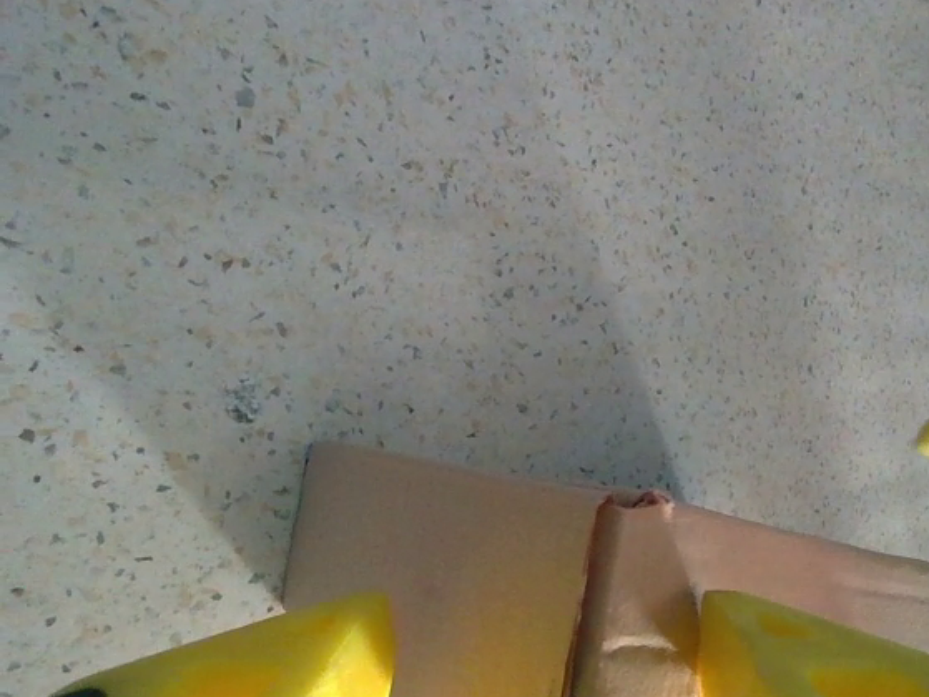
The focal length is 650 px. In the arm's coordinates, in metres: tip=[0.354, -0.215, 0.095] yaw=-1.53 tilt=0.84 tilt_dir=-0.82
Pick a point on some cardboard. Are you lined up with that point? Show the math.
Cardboard: at (544, 609)
Spot straight below the gripper: (540, 626)
Offset right in the picture: about -0.003 m
Offset up in the picture: about 0.003 m
Picture right, in the arm's axes = (cos(yaw), sin(yaw)) = (cos(-1.53), sin(-1.53)) = (0.041, -0.999)
Picture up, in the arm's axes = (-sin(yaw), cos(yaw)) = (0.999, 0.041)
Move = offset right * picture right + offset up * picture up = -0.003 * (0.041, -0.999) + 0.003 * (0.999, 0.041) = (0.003, 0.003) m
Target = tip + move = (0.354, -0.215) + (0.003, 0.003) = (0.357, -0.212) m
Length of the move = sqrt(0.003^2 + 0.003^2) = 0.004 m
Lined up (within 0.02 m)? 0.004 < 0.02, so yes
